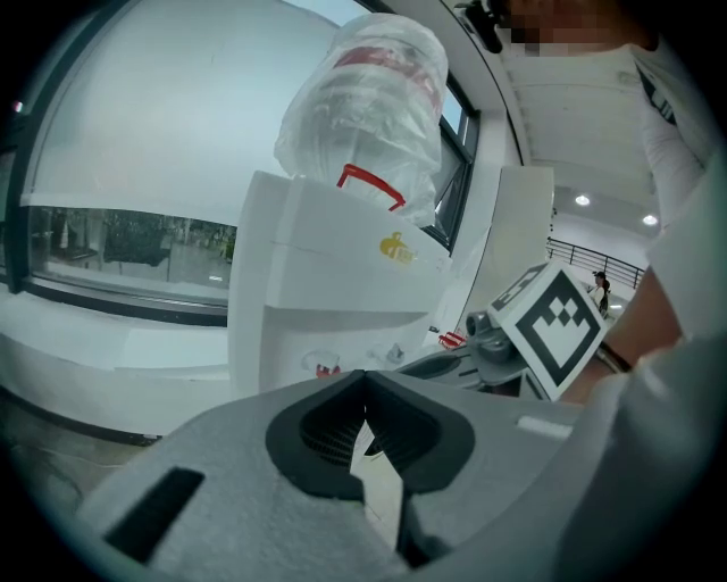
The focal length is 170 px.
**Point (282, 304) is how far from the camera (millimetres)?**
Roughly 127 mm from the viewpoint.

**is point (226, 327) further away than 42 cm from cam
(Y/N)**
Y.

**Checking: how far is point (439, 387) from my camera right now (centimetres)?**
About 7.3 cm from the camera.

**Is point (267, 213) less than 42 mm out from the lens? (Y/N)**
N.

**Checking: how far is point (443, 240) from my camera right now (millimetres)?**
That's 1255 mm.

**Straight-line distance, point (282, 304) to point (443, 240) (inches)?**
It's about 54.2 in.

